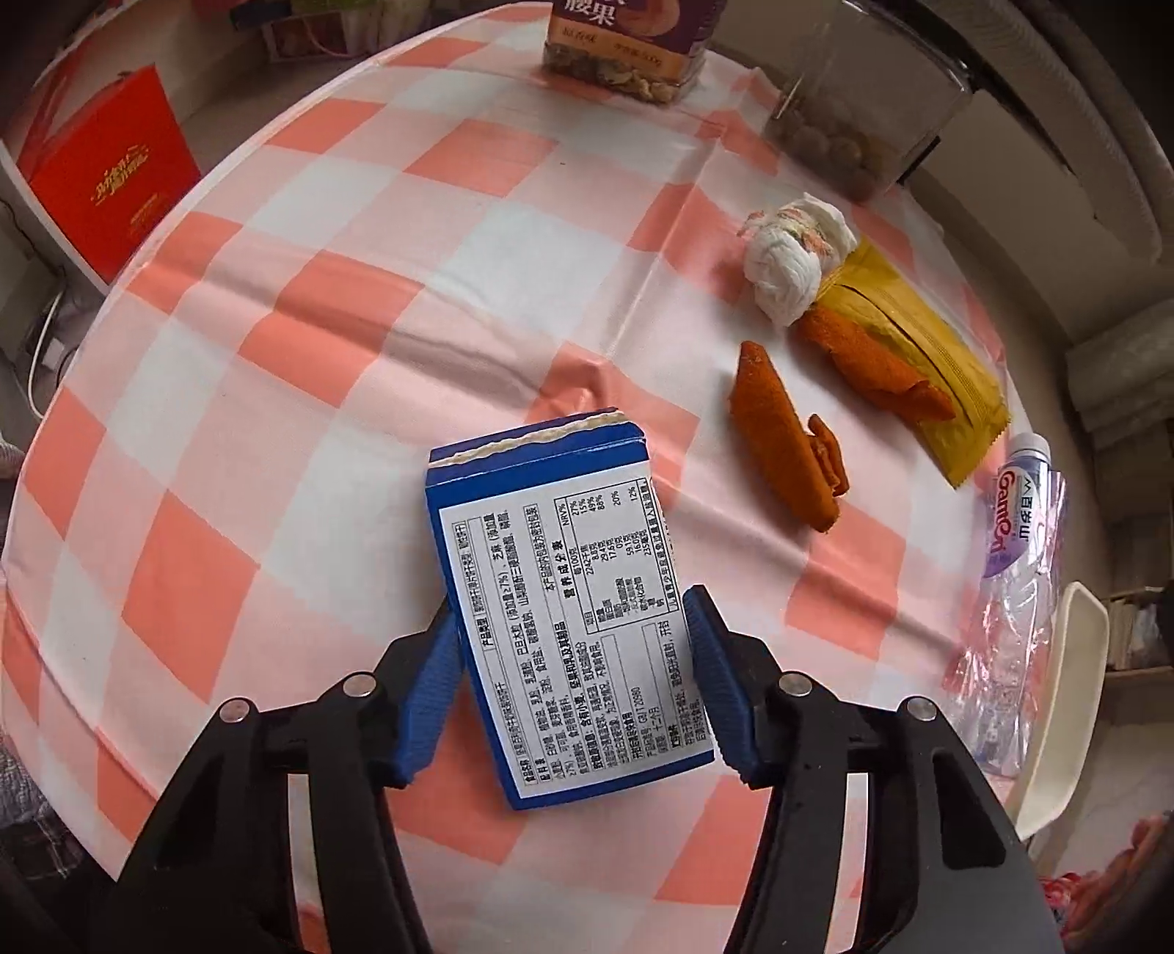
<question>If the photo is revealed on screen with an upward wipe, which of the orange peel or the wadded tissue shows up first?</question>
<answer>The orange peel</answer>
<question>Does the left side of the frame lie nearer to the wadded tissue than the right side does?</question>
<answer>No</answer>
